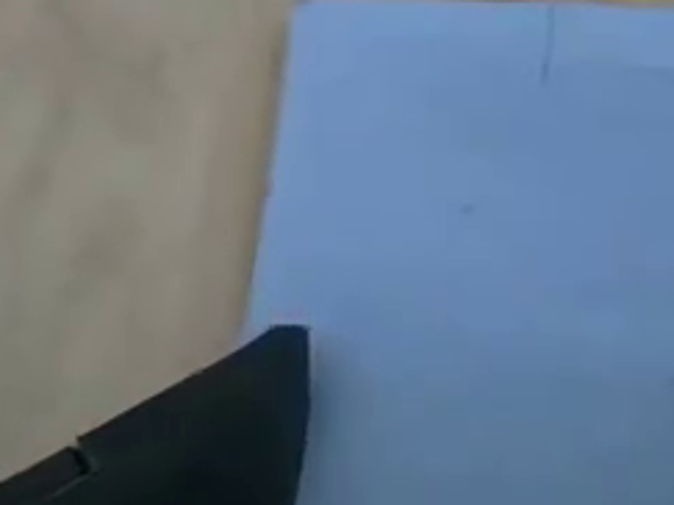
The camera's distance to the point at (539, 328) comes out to 10.5 centimetres.
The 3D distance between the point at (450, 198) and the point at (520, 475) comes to 3.5 centimetres.
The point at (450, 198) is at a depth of 11.2 centimetres.
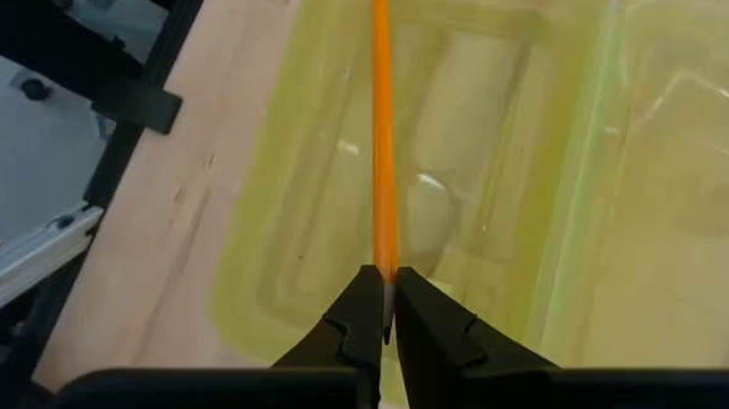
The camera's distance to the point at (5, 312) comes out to 23.4 centimetres.
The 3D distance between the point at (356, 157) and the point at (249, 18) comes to 11.7 centimetres.
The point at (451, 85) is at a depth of 21.6 centimetres.
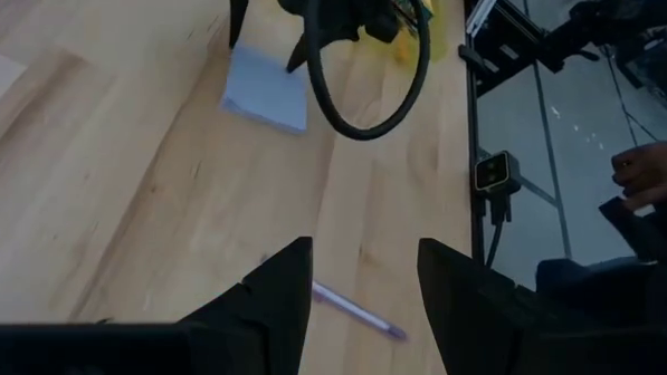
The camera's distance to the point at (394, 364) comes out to 30.6 centimetres.
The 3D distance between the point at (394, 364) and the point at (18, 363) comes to 31.4 centimetres.
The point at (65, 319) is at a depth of 20.4 centimetres.
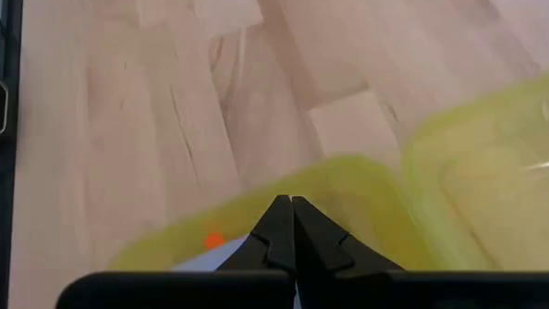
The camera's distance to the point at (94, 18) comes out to 23.9 centimetres.
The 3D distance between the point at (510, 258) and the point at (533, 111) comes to 8.3 centimetres.
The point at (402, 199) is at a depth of 16.0 centimetres.
